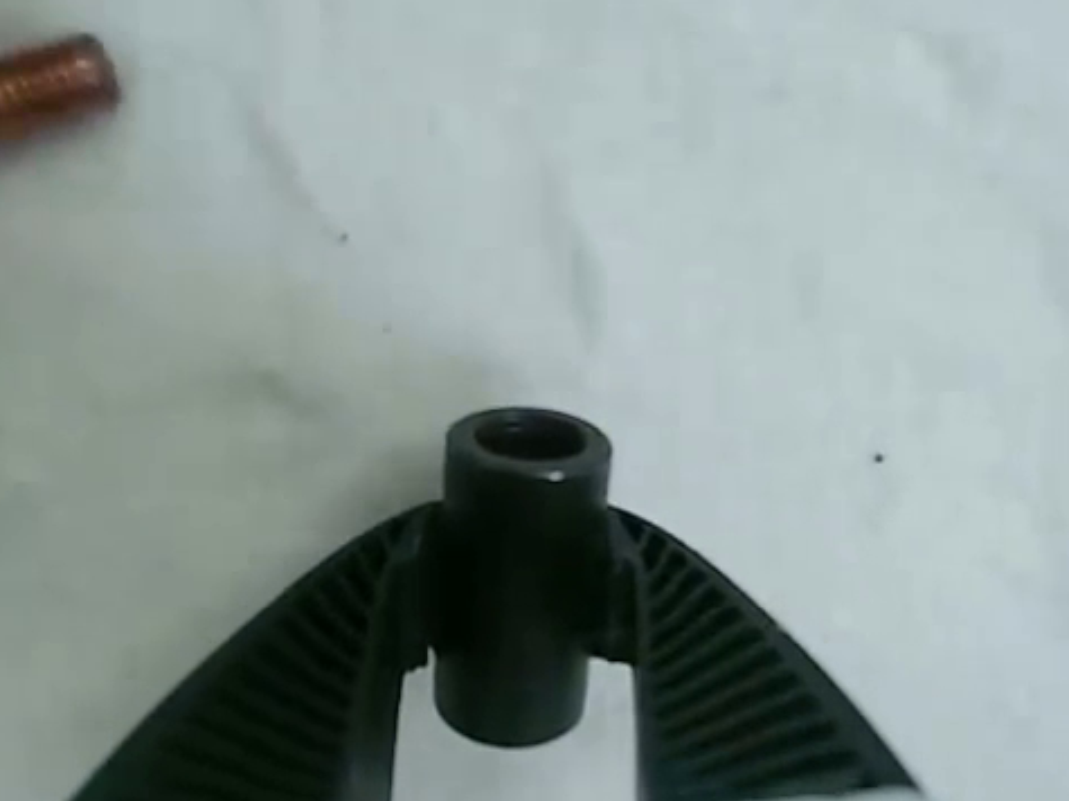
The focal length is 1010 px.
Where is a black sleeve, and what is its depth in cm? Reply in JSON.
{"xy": [520, 626], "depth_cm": 12.2}
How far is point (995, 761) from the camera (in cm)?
15.2
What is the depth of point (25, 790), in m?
0.135
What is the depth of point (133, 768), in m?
0.088
